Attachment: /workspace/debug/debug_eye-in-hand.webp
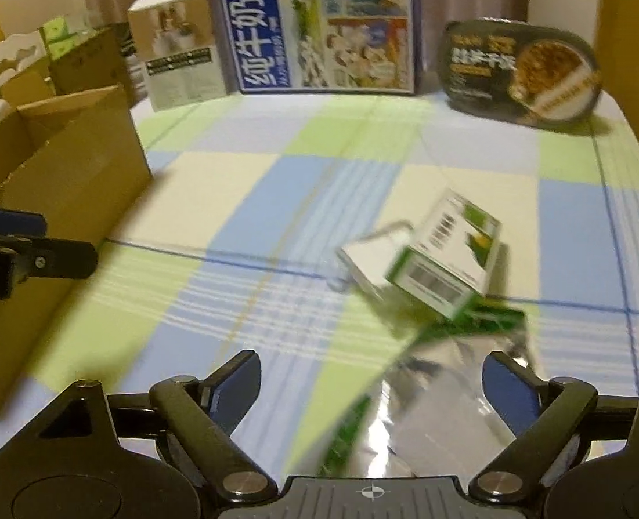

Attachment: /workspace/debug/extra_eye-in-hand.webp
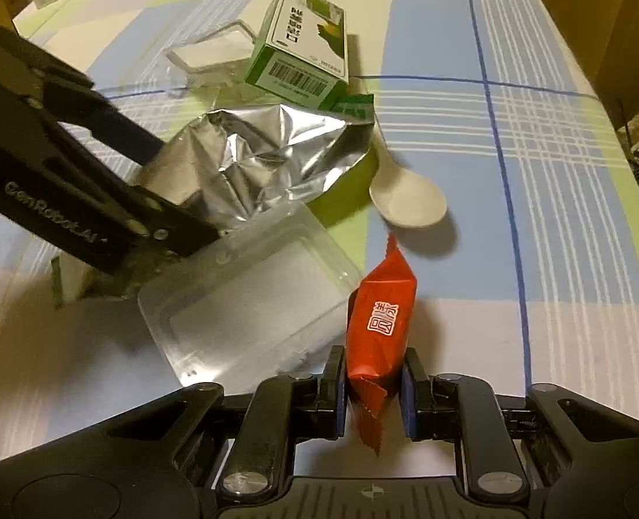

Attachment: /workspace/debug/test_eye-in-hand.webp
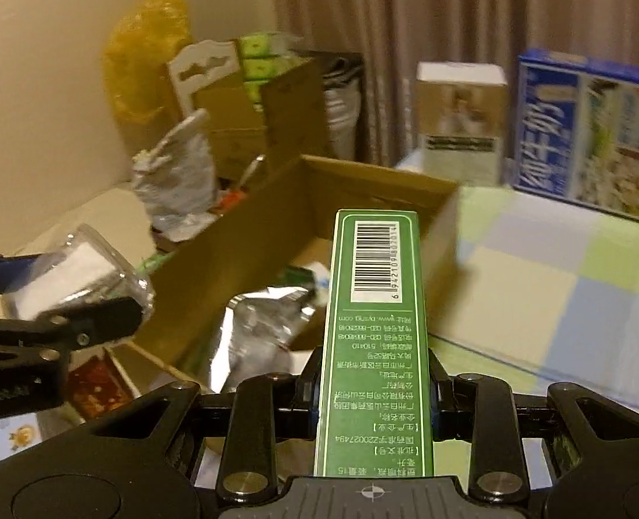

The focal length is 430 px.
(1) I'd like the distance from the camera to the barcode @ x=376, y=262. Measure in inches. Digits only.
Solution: 5.1
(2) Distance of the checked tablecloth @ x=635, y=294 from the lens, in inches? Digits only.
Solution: 17.2
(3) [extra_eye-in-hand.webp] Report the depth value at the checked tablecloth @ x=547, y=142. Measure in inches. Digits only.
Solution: 9.6
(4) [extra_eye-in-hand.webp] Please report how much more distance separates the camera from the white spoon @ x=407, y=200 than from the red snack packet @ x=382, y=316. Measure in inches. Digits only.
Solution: 3.3
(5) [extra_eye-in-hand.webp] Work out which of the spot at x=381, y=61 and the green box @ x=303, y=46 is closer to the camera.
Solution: green box @ x=303, y=46
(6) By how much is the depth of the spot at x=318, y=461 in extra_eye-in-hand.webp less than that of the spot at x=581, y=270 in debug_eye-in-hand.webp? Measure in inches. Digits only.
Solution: 5.9
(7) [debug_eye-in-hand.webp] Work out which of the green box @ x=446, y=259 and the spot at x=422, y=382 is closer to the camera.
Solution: spot at x=422, y=382
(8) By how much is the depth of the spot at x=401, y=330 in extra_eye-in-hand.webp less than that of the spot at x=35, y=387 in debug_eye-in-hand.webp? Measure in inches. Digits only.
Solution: 7.0
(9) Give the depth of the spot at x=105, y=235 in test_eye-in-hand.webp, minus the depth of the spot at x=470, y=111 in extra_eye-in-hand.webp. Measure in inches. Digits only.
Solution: 41.3
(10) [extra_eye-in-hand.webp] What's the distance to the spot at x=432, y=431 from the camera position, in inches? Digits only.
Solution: 3.7
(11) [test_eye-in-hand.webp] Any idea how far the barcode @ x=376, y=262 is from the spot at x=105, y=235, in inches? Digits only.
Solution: 54.7
